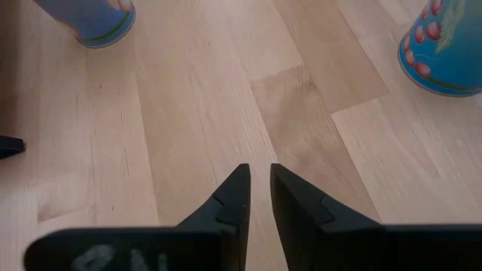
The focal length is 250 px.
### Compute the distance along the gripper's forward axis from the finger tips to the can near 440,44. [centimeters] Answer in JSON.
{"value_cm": 6.2}

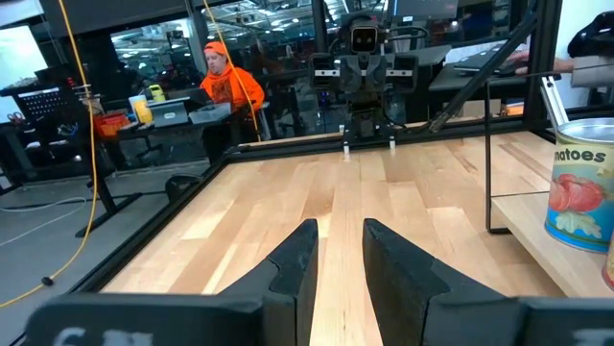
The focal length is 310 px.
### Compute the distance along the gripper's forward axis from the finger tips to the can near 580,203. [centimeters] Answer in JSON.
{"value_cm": 13.4}

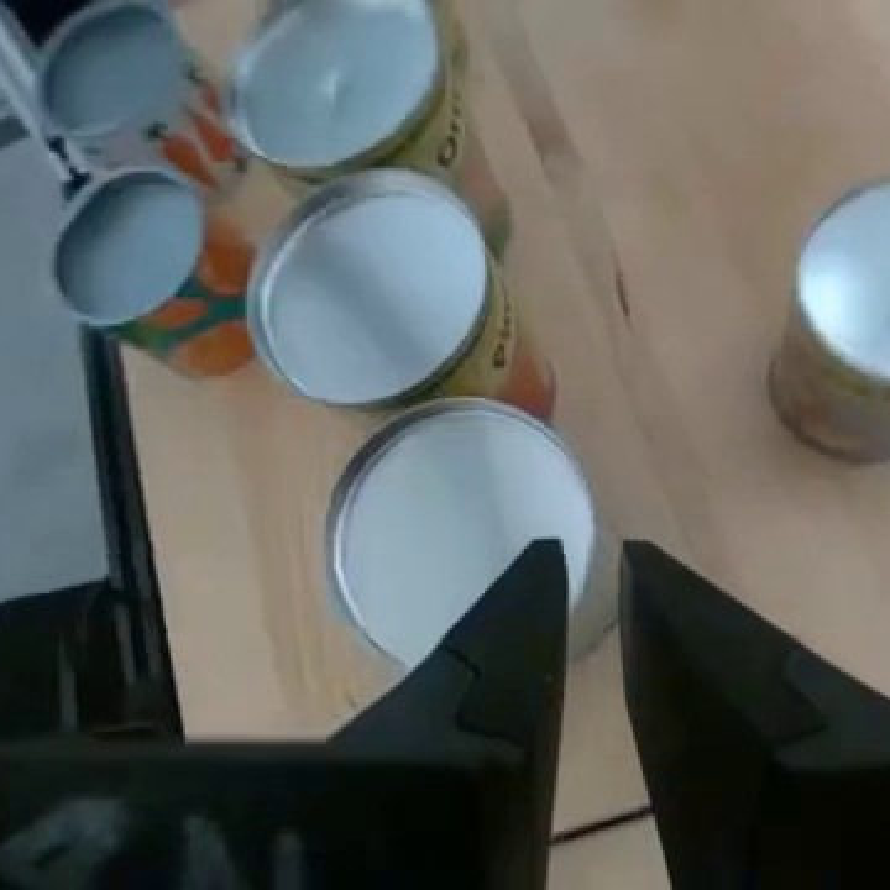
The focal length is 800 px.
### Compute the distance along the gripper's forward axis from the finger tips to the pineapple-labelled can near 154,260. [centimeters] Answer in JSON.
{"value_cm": 19.2}

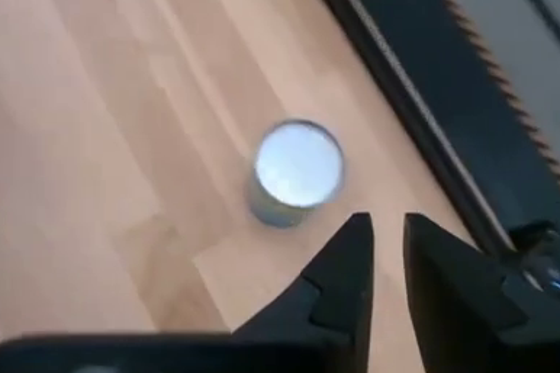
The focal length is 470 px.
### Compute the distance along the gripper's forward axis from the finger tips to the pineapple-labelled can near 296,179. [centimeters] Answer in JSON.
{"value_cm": 22.6}

